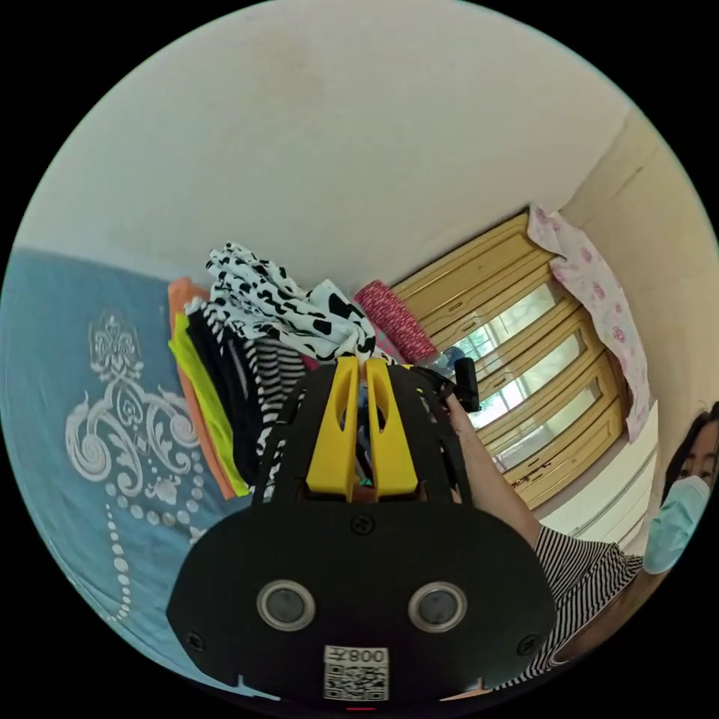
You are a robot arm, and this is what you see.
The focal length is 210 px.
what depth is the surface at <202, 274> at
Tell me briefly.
From the viewpoint of this photo, the surface at <202, 274> is 0.473 m away.
